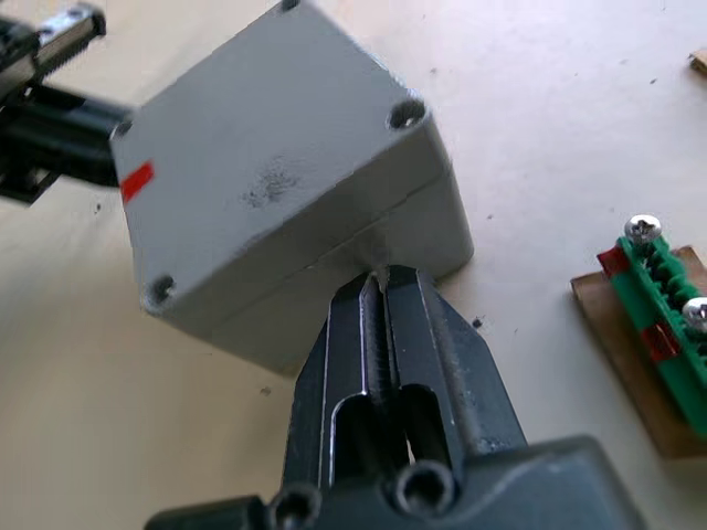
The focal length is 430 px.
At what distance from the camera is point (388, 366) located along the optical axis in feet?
0.243

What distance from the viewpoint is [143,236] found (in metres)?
0.098

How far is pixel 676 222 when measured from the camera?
11.4 cm

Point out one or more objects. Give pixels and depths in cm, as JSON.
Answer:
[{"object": "lid", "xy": [276, 166], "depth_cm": 8.9}]

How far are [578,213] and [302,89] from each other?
0.086m

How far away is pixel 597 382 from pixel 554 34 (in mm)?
130

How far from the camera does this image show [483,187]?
140 millimetres

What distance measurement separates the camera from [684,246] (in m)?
0.108

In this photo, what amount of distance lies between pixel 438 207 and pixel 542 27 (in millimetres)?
114

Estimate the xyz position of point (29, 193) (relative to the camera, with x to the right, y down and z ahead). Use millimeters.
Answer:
(-115, -24, 150)

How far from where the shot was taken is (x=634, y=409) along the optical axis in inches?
3.91

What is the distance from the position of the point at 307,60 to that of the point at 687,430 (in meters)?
0.118

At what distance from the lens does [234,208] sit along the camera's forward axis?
3.50 inches

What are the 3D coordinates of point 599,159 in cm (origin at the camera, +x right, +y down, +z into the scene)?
(7.5, -3.2, 13.1)

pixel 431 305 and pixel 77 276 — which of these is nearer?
pixel 431 305

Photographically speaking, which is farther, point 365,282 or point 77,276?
point 77,276

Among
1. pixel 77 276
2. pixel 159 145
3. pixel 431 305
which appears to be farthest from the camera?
pixel 77 276

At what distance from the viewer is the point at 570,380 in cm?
10.7
